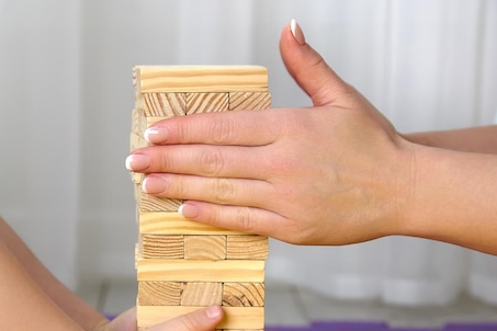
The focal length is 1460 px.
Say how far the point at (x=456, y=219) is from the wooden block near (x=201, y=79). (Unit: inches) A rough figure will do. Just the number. 7
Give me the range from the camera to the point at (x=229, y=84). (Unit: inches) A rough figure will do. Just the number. 33
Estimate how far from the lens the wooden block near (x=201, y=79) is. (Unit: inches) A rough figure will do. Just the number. 33
